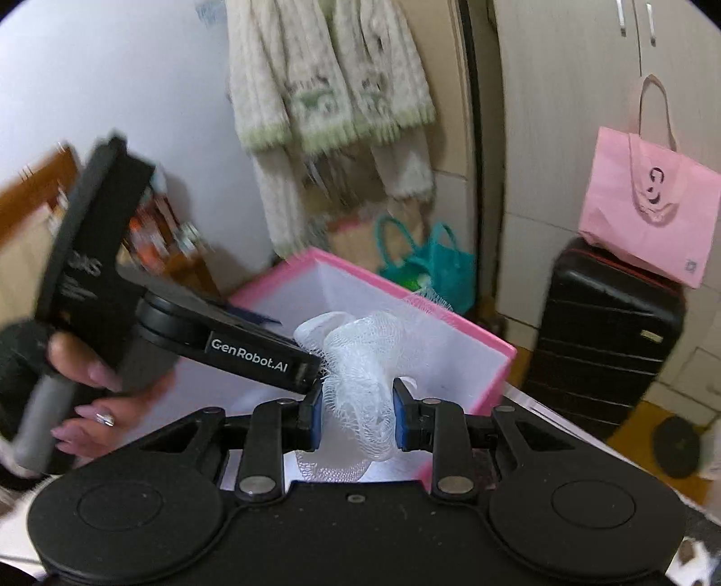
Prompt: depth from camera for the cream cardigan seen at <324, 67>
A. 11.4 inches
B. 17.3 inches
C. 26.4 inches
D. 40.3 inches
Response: C

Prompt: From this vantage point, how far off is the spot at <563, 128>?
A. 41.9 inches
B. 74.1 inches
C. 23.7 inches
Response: C

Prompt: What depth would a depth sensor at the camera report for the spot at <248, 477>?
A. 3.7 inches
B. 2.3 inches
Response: B

